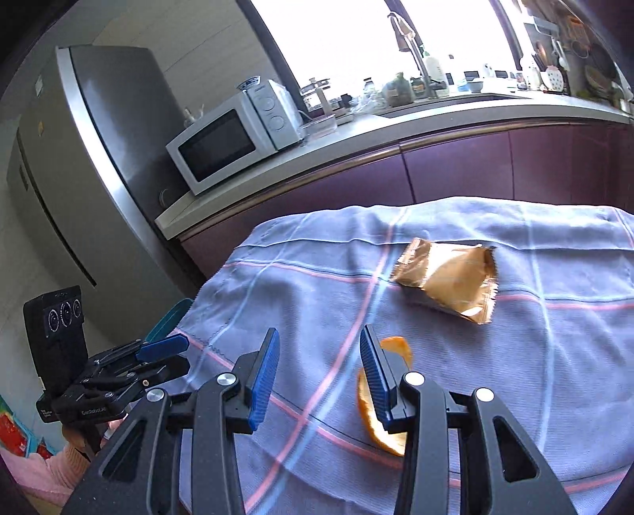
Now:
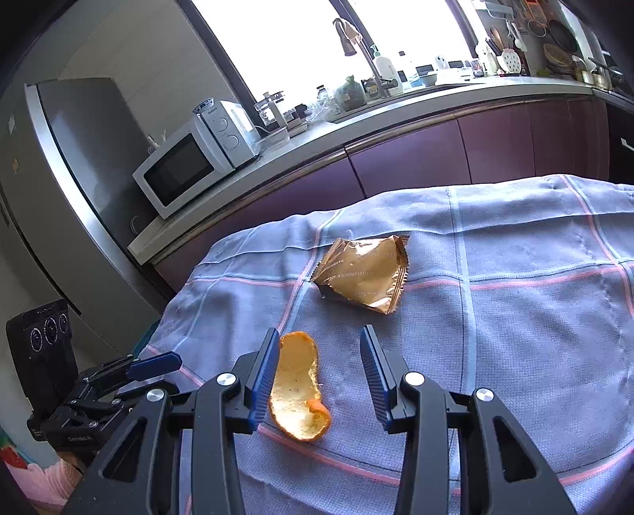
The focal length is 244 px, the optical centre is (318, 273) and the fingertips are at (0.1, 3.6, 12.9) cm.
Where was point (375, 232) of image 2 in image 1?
[454, 237]
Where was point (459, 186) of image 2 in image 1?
[527, 203]
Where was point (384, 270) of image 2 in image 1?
[474, 279]
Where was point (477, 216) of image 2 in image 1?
[547, 237]
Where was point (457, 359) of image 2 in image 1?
[538, 372]
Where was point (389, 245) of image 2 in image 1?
[478, 253]
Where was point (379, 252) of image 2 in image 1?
[469, 259]
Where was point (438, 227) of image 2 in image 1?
[513, 241]
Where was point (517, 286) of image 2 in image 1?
[582, 308]
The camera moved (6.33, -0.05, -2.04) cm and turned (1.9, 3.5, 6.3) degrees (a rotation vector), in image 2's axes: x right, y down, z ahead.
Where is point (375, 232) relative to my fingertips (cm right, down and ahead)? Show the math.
In image 1: (454, 237)
Lens distortion: too large to triangulate
Estimated depth: about 25.7 cm
Right of the camera: about 6.2 cm
Down from the camera: about -4.5 cm
Offset = (right, down, depth) - fingertips = (6.2, -4.5, 25.7) - (0.1, 3.6, 12.9) = (6.1, -8.1, 12.8) cm
Between the fingers? no
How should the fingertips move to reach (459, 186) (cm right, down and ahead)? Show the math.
In image 1: (527, 203)
Lens distortion: too large to triangulate
Estimated depth: about 24.9 cm
Right of the camera: about 17.3 cm
Down from the camera: about -10.7 cm
Offset = (right, down, depth) - fingertips = (17.3, -10.7, 24.9) - (0.1, 3.6, 12.9) = (17.2, -14.3, 12.0) cm
Between the fingers? no
